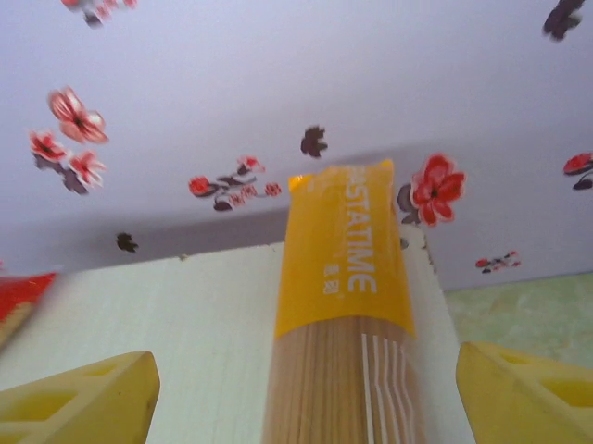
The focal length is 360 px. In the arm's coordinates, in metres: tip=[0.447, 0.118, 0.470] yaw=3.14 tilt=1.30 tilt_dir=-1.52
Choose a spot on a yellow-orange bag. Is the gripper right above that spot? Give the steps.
Yellow-orange bag: pixel (342, 306)
Going straight down, the gripper lands: below the image
Gap right in the image ~ 0.005 m
Gap up in the image ~ 0.071 m
Image right, in the arm's axes = (cos(yaw), sin(yaw)) = (cos(3.14), sin(3.14)) = (-1.000, 0.002)
Image up, in the arm's axes = (-sin(yaw), cos(yaw)) = (-0.002, -1.000)
Move = gap right * image right + gap up * image up = 0.005 * (-1.000, 0.002) + 0.071 * (-0.002, -1.000) = (-0.005, -0.071) m
Goal = tip + move = (0.447, 0.118) + (-0.005, -0.071) = (0.442, 0.047) m
Distance to move = sqrt((-0.005)**2 + (-0.071)**2) = 0.071 m
Lined up (within 0.02 m)? 0.071 >= 0.02, so no
